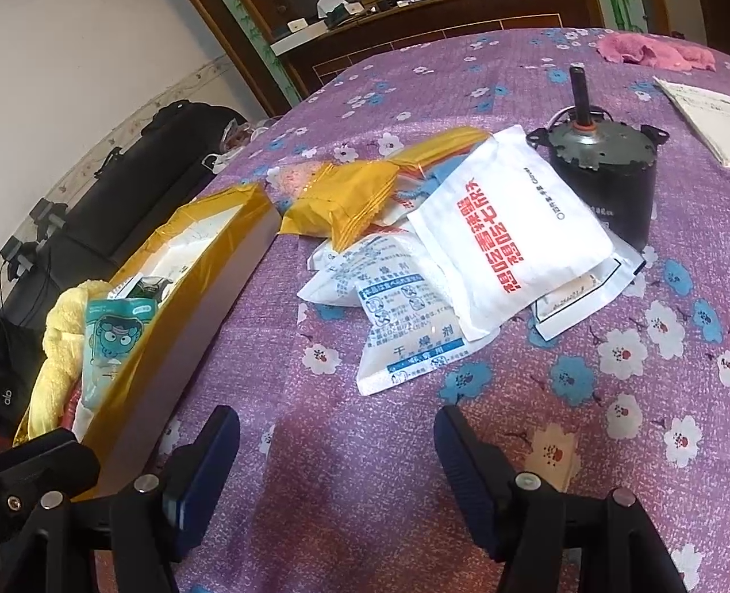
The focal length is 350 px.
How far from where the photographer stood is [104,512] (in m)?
0.06

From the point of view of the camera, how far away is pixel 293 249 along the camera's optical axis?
0.857 ft

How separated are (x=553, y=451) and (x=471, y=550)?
0.04 m

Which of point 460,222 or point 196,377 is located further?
point 196,377

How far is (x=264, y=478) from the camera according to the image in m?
0.14

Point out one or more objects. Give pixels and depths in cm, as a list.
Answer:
- yellow pouch (339,201): 18.9 cm
- box (202,276): 21.1 cm
- white packet (509,230): 13.9 cm

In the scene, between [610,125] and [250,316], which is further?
[250,316]

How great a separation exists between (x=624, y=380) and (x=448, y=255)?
98mm

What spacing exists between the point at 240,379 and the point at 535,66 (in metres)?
0.47

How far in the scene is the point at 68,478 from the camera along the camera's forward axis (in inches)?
3.05

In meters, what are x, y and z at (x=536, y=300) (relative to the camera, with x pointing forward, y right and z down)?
(0.140, 0.074, 0.001)

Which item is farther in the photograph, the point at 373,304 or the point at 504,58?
the point at 504,58

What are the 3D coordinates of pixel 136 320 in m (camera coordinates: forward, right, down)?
(0.199, -0.151, 0.014)

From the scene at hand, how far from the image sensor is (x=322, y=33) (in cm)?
108.8

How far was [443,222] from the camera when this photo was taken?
0.17m

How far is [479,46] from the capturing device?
456 millimetres

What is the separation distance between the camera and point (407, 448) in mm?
128

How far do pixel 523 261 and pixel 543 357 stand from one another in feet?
0.13
